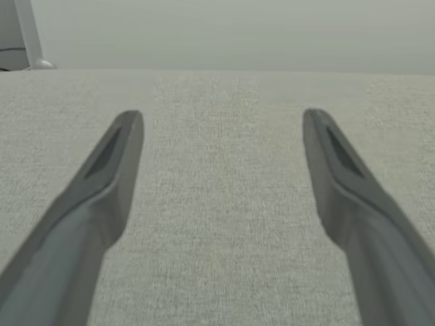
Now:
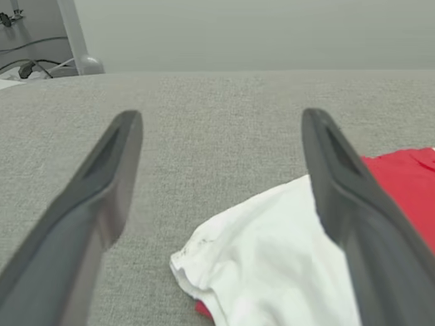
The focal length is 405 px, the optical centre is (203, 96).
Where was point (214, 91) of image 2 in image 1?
[155, 83]
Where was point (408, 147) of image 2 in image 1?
hidden
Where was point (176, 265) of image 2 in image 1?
hidden
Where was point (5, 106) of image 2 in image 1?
out of view
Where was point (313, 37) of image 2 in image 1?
[256, 49]
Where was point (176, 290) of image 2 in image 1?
hidden
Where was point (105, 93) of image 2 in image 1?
[54, 83]
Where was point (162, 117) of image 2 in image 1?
[105, 102]
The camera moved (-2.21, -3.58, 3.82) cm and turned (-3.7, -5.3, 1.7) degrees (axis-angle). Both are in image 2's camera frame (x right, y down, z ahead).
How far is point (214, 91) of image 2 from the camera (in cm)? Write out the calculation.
Match in image 1: (155, 83)
Lens distortion: small
Without the rotation = (155, 83) rotated by (3.7, 5.3, -1.7) degrees = (192, 58)
Parallax in y = 58 - 91 = -33 px
Pixels from centre = 58 - 96 = -38 px
Depth = (focal length * move down - pixels from centre * move ahead) / parallax = (405 * (-3.58) - (-38) * 3.82) / (-33) = (-1449.9 - (-145.16)) / (-33) = -1304.74 / (-33) = 39.5 cm
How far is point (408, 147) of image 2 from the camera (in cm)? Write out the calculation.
Match in image 1: hidden, so can't triangulate
Depth ~ 29.8 cm
